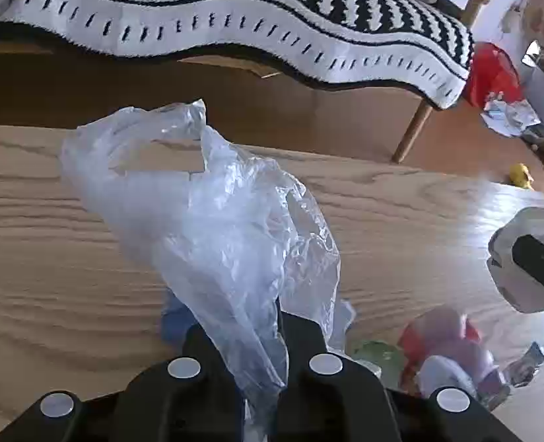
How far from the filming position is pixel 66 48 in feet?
1.951

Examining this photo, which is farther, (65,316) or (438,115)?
(438,115)

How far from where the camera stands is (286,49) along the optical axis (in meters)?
0.774

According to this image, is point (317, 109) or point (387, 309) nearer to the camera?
point (387, 309)

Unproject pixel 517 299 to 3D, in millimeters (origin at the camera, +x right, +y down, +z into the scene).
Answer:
(156, 53, 222)

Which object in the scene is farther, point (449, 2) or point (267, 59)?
point (449, 2)

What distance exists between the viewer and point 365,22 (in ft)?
2.587

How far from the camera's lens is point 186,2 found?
63.8cm

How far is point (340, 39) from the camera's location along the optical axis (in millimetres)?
787

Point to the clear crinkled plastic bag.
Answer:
(220, 234)

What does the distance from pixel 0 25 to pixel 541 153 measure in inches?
98.19

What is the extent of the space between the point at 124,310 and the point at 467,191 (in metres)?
0.391

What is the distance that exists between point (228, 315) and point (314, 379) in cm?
2.5

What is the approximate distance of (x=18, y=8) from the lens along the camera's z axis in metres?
0.504

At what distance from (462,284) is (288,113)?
1.089 m

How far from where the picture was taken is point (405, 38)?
844 millimetres

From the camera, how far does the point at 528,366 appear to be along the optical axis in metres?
0.258

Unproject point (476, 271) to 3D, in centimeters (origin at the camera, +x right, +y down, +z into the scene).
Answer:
(19.4, 5.0, 35.0)
